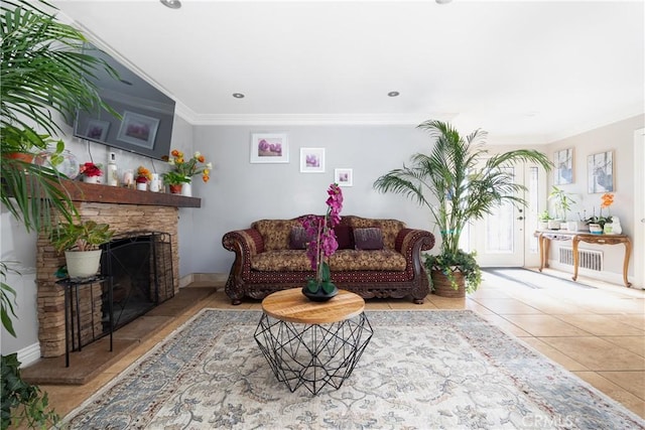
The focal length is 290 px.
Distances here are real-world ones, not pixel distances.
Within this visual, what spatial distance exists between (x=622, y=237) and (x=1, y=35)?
5885 mm

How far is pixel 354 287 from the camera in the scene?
3121mm

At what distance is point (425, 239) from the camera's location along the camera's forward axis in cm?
316

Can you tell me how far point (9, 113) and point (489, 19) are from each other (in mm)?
2813

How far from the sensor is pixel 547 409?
1.46 meters

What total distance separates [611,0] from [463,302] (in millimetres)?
2784

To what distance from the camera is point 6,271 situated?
1740 mm

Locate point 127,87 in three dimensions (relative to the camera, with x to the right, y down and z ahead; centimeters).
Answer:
(-166, -109, 244)

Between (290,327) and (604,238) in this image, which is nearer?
(290,327)

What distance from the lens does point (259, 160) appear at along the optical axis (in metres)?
4.09

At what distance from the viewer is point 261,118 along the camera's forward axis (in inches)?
160

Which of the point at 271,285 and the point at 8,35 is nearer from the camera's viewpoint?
the point at 8,35

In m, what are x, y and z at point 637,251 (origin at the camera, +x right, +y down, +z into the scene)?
(4.12, 0.47, 3.74)

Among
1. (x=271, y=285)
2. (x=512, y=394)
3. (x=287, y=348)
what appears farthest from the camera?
(x=271, y=285)

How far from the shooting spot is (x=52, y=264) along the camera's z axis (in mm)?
1930

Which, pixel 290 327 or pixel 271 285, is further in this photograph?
pixel 271 285

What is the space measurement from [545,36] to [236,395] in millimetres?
3377

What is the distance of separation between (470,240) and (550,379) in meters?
3.78

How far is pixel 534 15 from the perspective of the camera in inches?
80.2

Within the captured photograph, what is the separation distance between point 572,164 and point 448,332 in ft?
14.0

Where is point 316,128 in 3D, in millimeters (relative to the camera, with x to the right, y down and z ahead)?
(-80, -1244, 4105)

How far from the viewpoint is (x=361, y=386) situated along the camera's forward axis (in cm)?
164

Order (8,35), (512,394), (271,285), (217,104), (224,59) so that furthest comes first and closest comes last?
(217,104) → (271,285) → (224,59) → (512,394) → (8,35)
